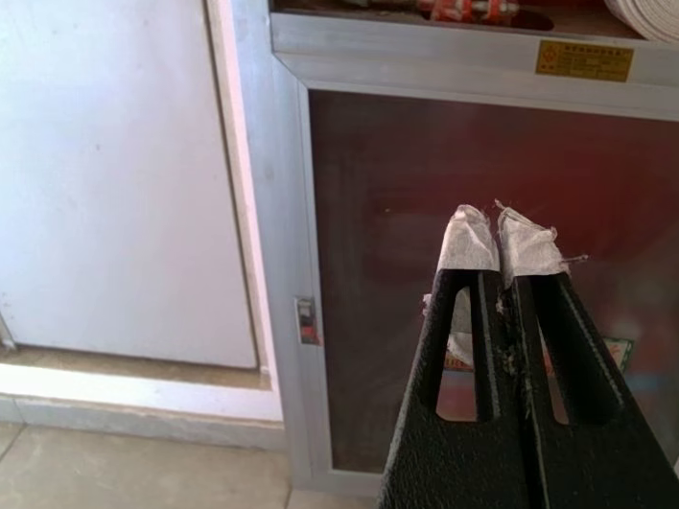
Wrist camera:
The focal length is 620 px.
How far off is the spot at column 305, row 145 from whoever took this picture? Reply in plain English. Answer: Approximately 67.7cm.
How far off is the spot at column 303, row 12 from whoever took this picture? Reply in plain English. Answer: Approximately 60.8cm.
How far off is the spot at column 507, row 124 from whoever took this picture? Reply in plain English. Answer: Approximately 61.2cm.
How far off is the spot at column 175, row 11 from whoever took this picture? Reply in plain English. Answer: Approximately 85.2cm.
